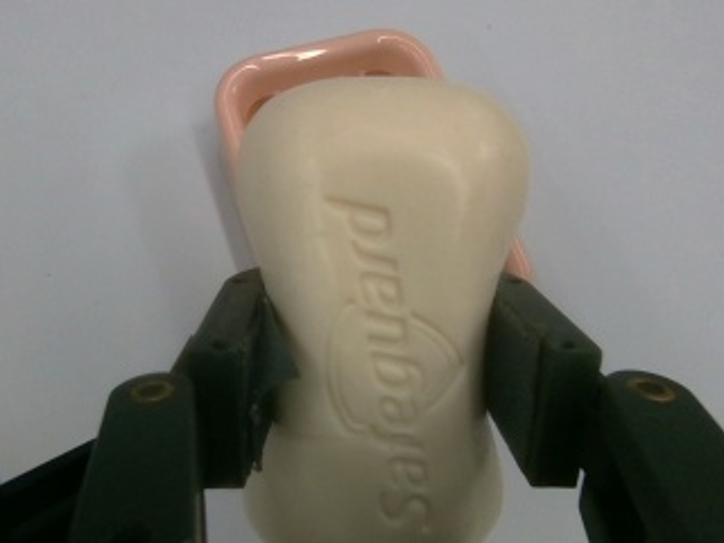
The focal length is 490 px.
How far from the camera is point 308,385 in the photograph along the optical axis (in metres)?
0.083

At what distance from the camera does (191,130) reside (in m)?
0.198

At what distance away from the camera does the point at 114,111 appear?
194mm

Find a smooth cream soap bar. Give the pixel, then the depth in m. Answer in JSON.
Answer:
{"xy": [381, 281], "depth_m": 0.080}

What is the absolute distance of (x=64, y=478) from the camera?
0.201 feet

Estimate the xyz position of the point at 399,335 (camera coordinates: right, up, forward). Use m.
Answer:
(0.006, -0.011, 0.081)

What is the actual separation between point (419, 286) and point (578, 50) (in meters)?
0.212

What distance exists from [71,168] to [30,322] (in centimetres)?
6.2

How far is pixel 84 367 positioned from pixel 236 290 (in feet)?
0.374

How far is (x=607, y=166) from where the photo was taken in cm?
22.6

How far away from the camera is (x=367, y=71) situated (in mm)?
185

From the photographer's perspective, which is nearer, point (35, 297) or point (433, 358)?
point (433, 358)

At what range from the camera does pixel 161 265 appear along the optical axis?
18.3 centimetres

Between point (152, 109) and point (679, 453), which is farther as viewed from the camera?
point (152, 109)

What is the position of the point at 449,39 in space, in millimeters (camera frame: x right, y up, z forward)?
(40, 107, 229)

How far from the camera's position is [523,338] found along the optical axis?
0.080 metres

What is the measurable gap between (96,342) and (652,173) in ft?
0.803
